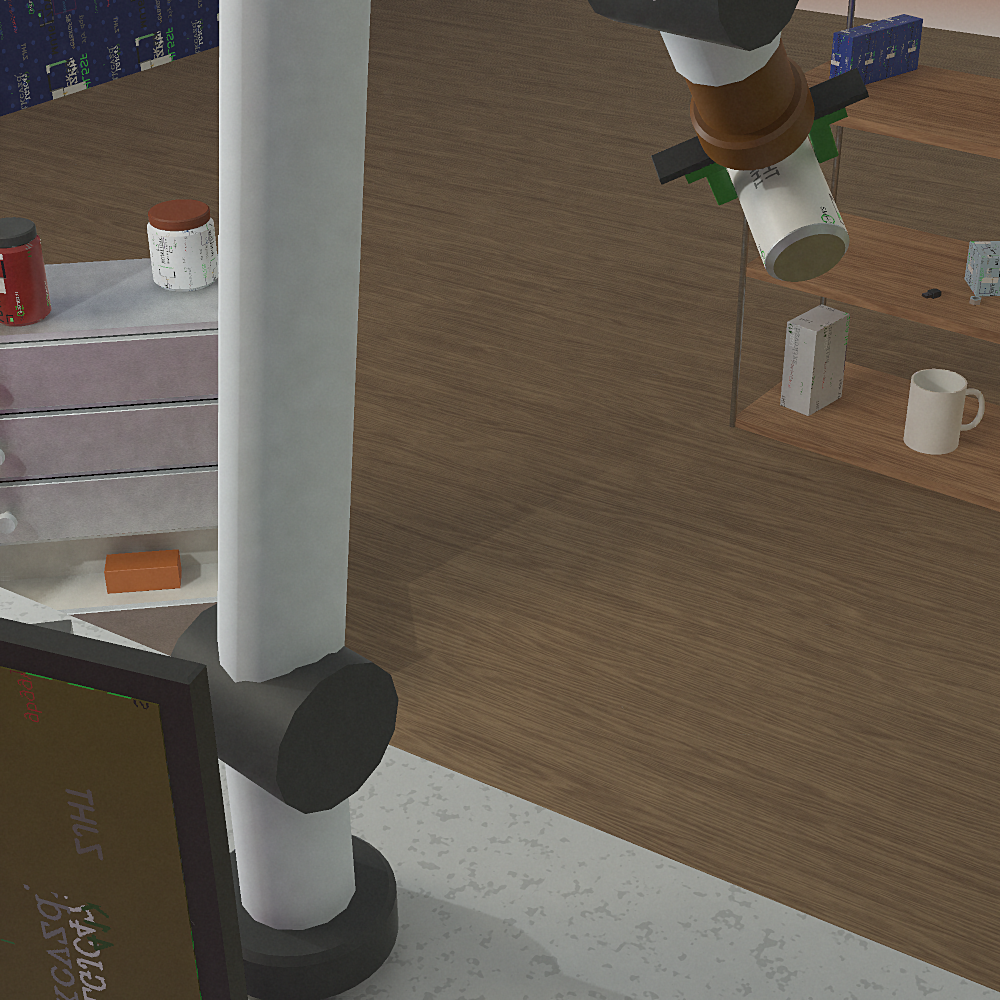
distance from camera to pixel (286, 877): 88.7 centimetres
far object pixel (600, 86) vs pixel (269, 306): pixel (600, 86)
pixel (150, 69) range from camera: 475.1 centimetres
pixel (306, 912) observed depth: 90.2 centimetres
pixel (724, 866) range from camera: 197.2 centimetres
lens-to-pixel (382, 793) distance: 105.4 centimetres
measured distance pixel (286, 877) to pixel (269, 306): 32.1 centimetres
